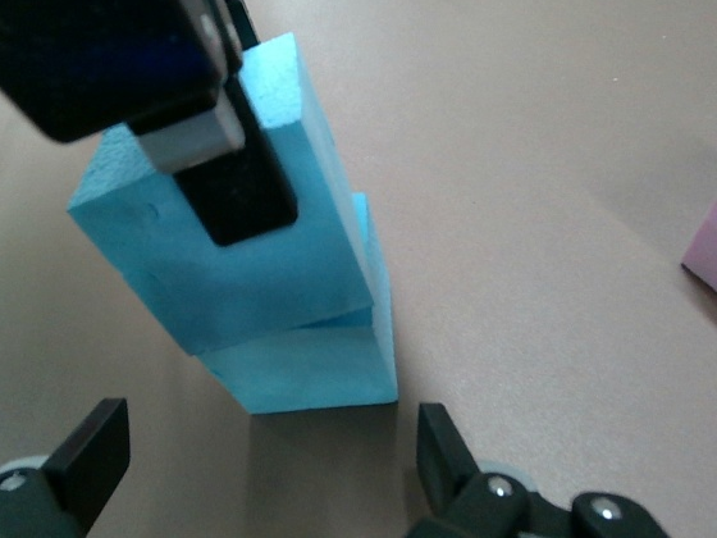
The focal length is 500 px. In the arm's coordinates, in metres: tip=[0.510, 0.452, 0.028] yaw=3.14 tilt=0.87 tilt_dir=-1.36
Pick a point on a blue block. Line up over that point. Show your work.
Blue block: at (337, 361)
Going straight down, the gripper lands at: (277, 412)
Offset right in the image ≈ 0.022 m
Offset up in the image ≈ 0.013 m
Image right, in the arm's axes = (cos(yaw), sin(yaw)) = (cos(3.14), sin(3.14)) = (-1.000, 0.002)
Image up, in the arm's axes = (-sin(yaw), cos(yaw)) = (-0.002, -1.000)
Move = offset right * image right + offset up * image up = 0.022 * (-1.000, 0.002) + 0.013 * (-0.002, -1.000) = (-0.022, -0.013) m
Target = tip + move = (0.510, 0.452) + (-0.022, -0.013) = (0.488, 0.439) m
Distance to move = sqrt((-0.022)^2 + (-0.013)^2) = 0.026 m
Already lined up (within 0.02 m)? 0.026 >= 0.02, so no
